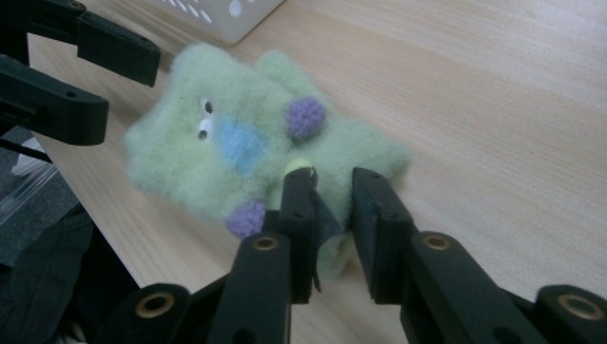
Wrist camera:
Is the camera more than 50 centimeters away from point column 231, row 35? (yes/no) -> No.
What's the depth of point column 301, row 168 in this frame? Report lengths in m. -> Around 0.095 meters.
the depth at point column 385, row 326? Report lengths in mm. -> It's roughly 117 millimeters from the lens.
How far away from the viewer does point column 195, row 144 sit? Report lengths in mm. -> Its depth is about 107 millimeters.
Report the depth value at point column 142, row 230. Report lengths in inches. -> It's 6.5 inches away.
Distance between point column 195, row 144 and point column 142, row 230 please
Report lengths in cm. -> I get 8.6 centimeters.
